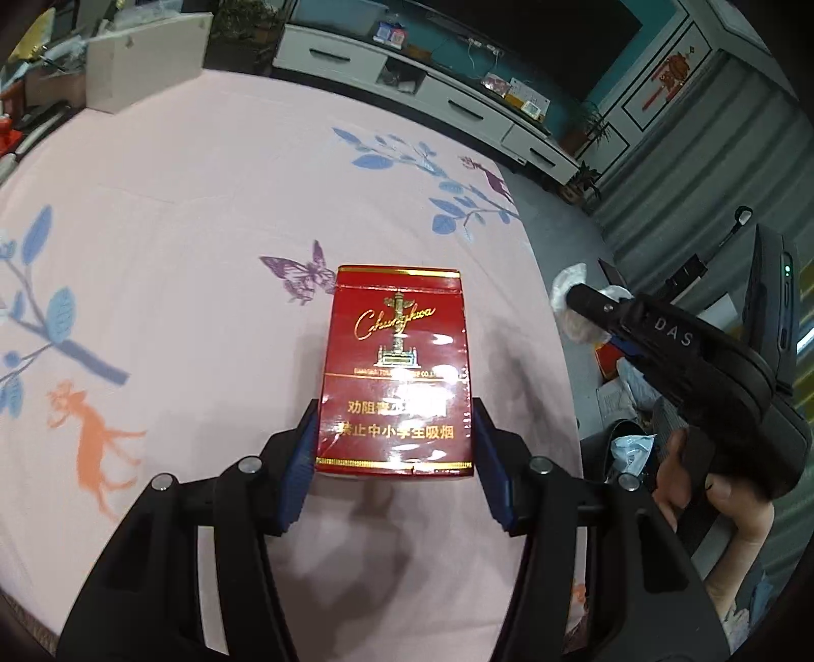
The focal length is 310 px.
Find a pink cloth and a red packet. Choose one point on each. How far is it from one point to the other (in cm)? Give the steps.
Pink cloth: at (168, 196), depth ≈ 18.8 cm
Red packet: at (394, 405), depth ≈ 10.5 cm
Difference in the image plane ≈ 22.8 cm
Depth difference = 18.8 - 10.5 = 8.3 cm
Distance = √(difference in the image plane² + depth difference²) = √(22.8² + 8.3²) = 24.3 cm
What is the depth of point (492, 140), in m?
1.604
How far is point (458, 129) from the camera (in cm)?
159.8
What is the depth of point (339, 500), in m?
0.146
